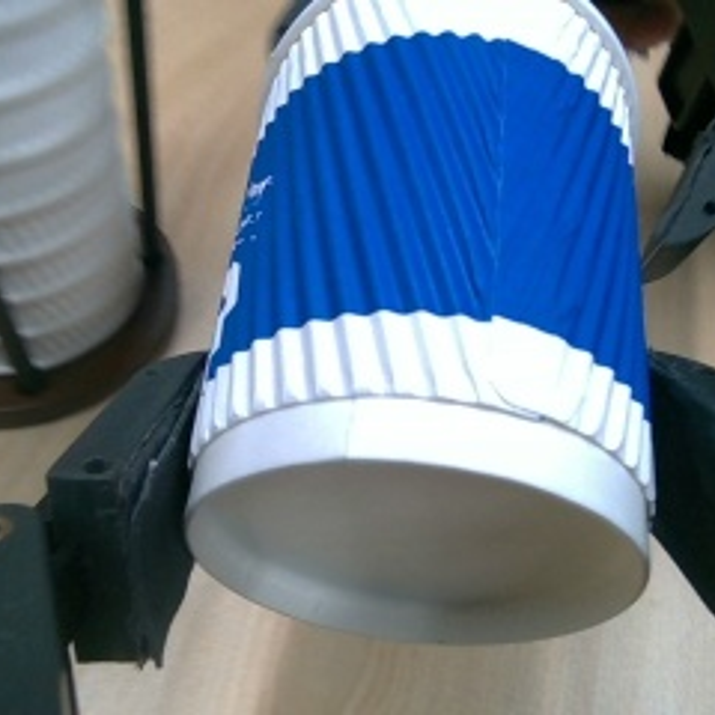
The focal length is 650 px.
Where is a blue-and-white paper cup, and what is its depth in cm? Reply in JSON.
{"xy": [421, 499], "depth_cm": 6.4}
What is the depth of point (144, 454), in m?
0.071
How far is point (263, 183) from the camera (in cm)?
8.5
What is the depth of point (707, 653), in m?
0.191
